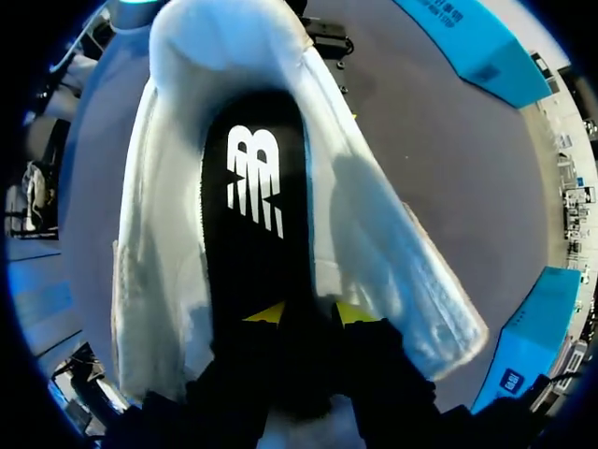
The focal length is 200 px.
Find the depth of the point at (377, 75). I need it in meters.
0.144

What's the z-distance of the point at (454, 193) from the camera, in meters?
0.155

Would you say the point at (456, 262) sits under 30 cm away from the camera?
yes

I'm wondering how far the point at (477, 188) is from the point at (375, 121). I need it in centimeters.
14.3

